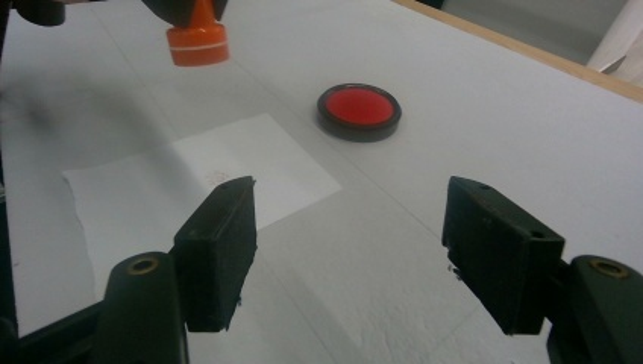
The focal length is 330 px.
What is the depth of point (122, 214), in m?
0.195
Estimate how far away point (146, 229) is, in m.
0.188
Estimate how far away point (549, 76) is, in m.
0.350
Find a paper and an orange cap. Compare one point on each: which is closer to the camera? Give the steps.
Paper: pixel (140, 193), depth ≈ 20.7 cm
Orange cap: pixel (197, 41), depth ≈ 13.7 cm
Comparison: 13.7 < 20.7
Closer: orange cap
